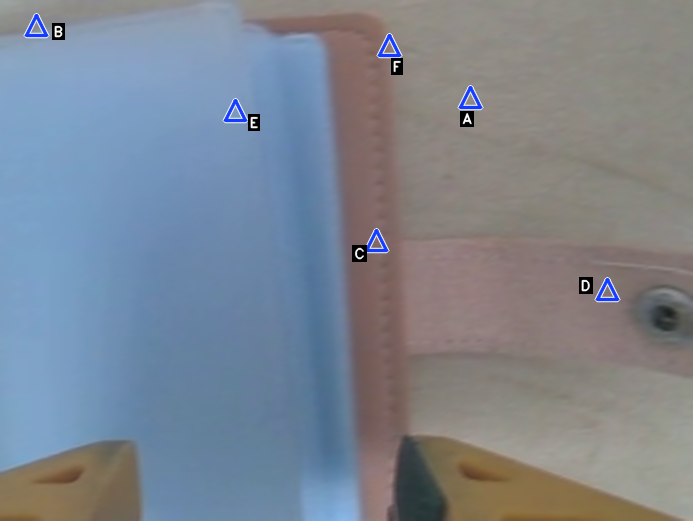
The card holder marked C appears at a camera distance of 0.133 metres.
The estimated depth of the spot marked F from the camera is 0.130 metres.
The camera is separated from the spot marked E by 0.108 metres.
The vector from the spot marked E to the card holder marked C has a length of 0.039 metres.
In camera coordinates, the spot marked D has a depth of 0.138 metres.
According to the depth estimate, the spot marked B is 0.120 metres from the camera.
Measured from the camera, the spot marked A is 0.133 metres away.
